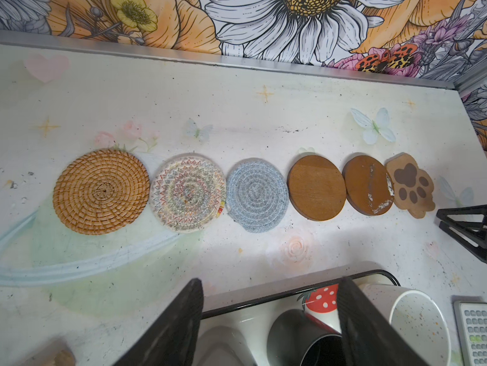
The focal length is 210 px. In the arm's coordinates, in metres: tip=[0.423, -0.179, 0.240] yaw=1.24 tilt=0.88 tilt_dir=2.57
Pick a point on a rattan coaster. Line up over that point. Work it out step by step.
Rattan coaster: at (102, 187)
Going straight down, the gripper lands at: (225, 271)
Error right in the image ~ -0.168 m
Error up in the image ~ 0.099 m
Image right, in the arm's axes = (cos(yaw), sin(yaw)) = (cos(1.24), sin(1.24)) = (0.325, 0.946)
Image up, in the arm's axes = (-sin(yaw), cos(yaw)) = (-0.946, 0.325)
Move = error right * image right + error up * image up = -0.168 * (0.325, 0.946) + 0.099 * (-0.946, 0.325) = (-0.148, -0.127) m
Target = tip + move = (0.423, -0.179) + (-0.148, -0.127) = (0.275, -0.306) m
Length of the move = sqrt((-0.148)**2 + (-0.127)**2) = 0.195 m
Lined up already (within 0.02 m)? 0.195 >= 0.02, so no
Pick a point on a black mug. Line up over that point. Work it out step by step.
Black mug: at (303, 341)
Going straight down, the gripper lands at: (225, 271)
Error right in the image ~ 0.075 m
Error up in the image ~ -0.060 m
Image right, in the arm's axes = (cos(yaw), sin(yaw)) = (cos(1.24), sin(1.24)) = (0.325, 0.946)
Image up, in the arm's axes = (-sin(yaw), cos(yaw)) = (-0.946, 0.325)
Move = error right * image right + error up * image up = 0.075 * (0.325, 0.946) + (-0.060) * (-0.946, 0.325) = (0.081, 0.051) m
Target = tip + move = (0.423, -0.179) + (0.081, 0.051) = (0.504, -0.128) m
Length of the move = sqrt(0.081**2 + 0.051**2) = 0.096 m
Lined up already (within 0.02 m)? 0.096 >= 0.02, so no
